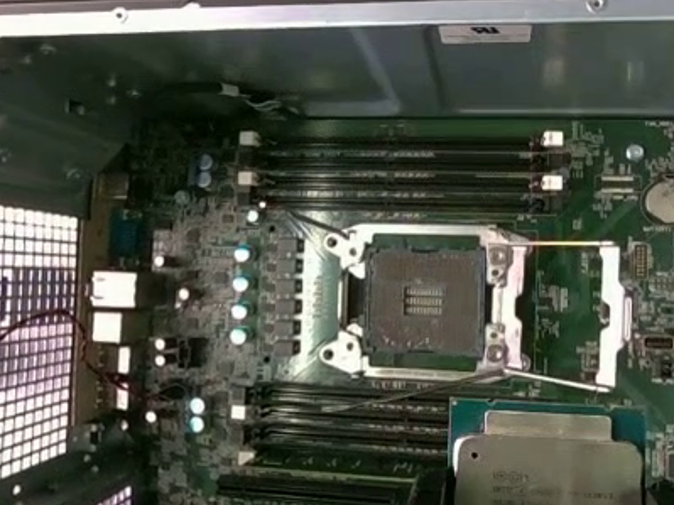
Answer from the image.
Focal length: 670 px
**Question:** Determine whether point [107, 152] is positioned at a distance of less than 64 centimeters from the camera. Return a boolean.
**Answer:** True

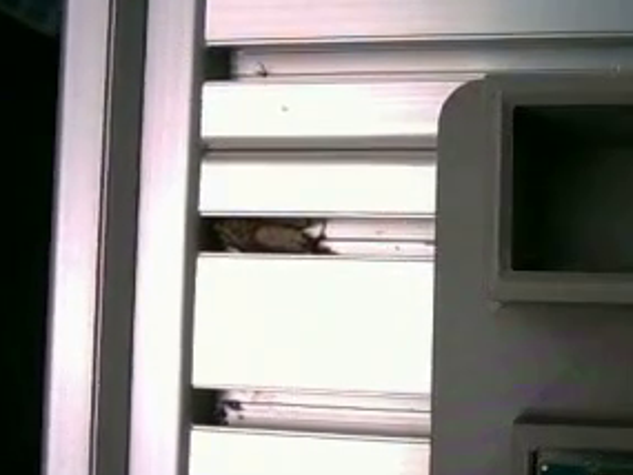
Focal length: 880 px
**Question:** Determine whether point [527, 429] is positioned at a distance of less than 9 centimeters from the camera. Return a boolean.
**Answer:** False

